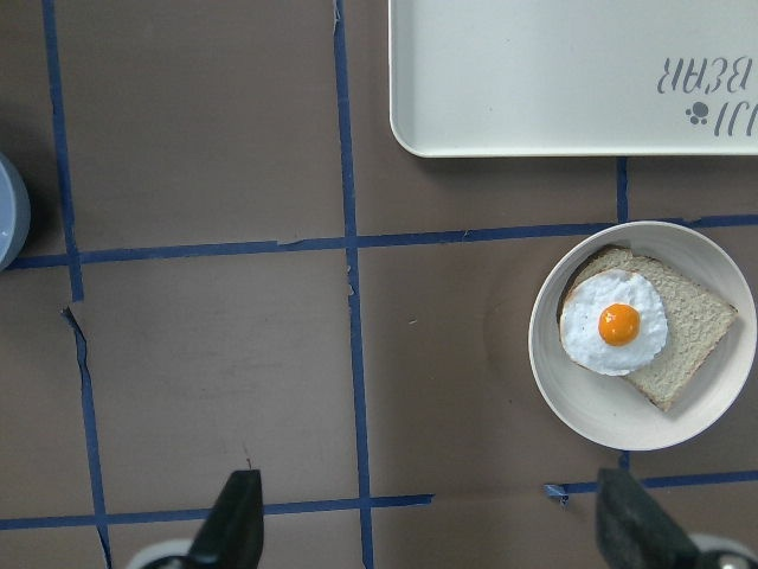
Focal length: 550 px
> Turn this photo upside down. Is the fried egg at x=614, y=326 then to the left or right of the gripper?
Left.
> Which direction, right or left, in the camera's frame, would you tell someone to slide the gripper so it sits level with the fried egg at x=614, y=326 side to side?
Right.
